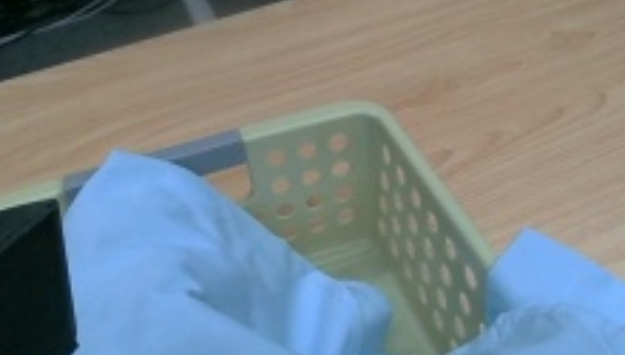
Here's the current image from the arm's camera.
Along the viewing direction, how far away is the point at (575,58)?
0.438 m

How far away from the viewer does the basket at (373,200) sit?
0.306 m

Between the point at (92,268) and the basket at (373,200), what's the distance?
0.149 m

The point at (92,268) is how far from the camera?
0.198 m

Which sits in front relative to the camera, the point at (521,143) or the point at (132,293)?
The point at (132,293)

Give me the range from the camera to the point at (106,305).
0.182 m

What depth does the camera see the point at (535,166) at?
0.362 m

